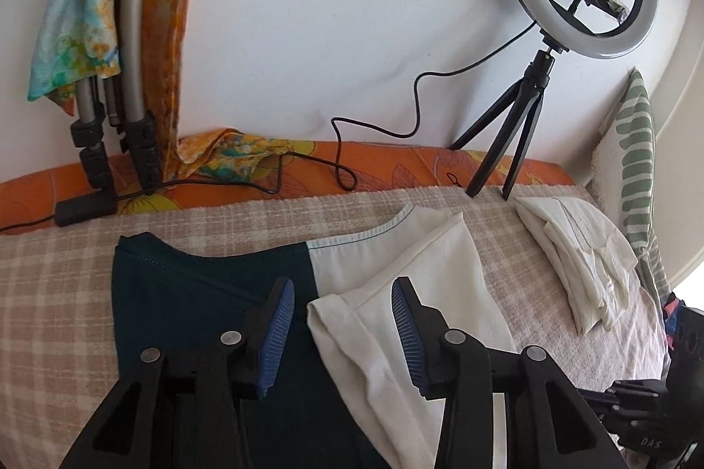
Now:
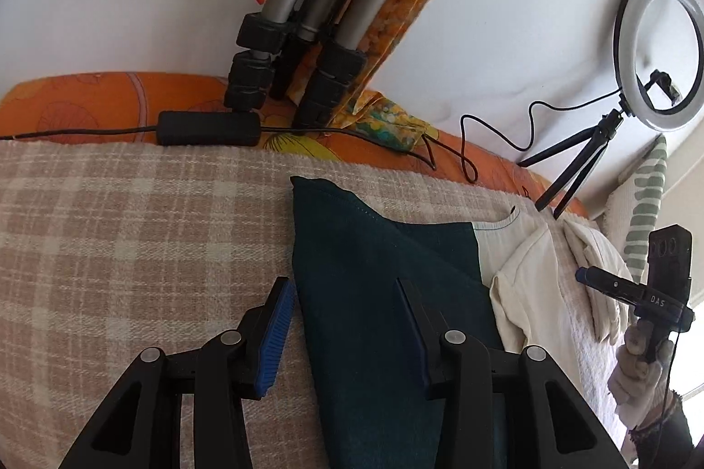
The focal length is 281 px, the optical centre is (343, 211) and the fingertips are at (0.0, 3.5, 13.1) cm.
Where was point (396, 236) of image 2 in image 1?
[184, 278]
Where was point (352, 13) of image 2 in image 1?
[125, 93]
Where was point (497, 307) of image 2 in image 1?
[321, 339]
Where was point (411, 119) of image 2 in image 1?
[271, 142]
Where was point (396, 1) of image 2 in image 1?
[166, 58]
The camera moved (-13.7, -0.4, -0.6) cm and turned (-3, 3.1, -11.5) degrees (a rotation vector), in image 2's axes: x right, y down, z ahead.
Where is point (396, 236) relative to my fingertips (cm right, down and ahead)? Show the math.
Match in image 1: (184, 278)
Lens distortion: too large to triangulate
Depth ≈ 15.1 cm
Right of the camera = (x - centre x) * depth / focal length = (396 - 343) * 15.1 / 281 = 2.8 cm
Down from the camera = (y - centre y) * depth / focal length = (236 - 211) * 15.1 / 281 = 1.3 cm
From the fingertips = (right, down, depth) - fingertips = (2.8, 1.3, 15.1) - (0.0, 3.5, 13.1) = (2.8, -2.2, 2.0) cm
Between the fingers? no
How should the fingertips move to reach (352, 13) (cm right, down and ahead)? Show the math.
Match in image 1: (125, 93)
Lens distortion: too large to triangulate
Depth ≈ 12.5 cm
Right of the camera ≈ 0.5 cm
Down from the camera ≈ -10.8 cm
From the fingertips = (right, down, depth) - fingertips = (0.5, -10.8, 12.5) - (0.0, 3.5, 13.1) = (0.5, -14.3, -0.6) cm
Between the fingers? no
